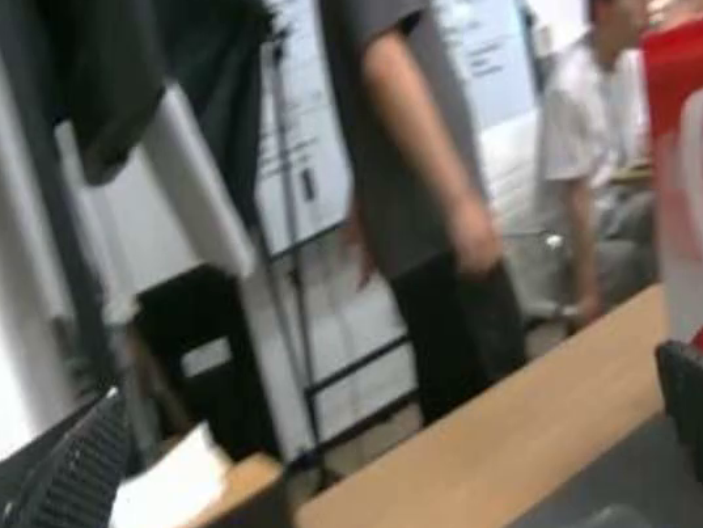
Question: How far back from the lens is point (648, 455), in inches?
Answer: Around 22.2 in

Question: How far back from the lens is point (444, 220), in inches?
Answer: Around 49.8 in

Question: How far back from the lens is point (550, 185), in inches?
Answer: Around 82.8 in

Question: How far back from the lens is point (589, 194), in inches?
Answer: Around 80.8 in

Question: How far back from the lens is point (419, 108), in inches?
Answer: Around 48.4 in

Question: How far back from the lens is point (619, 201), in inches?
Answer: Around 81.4 in

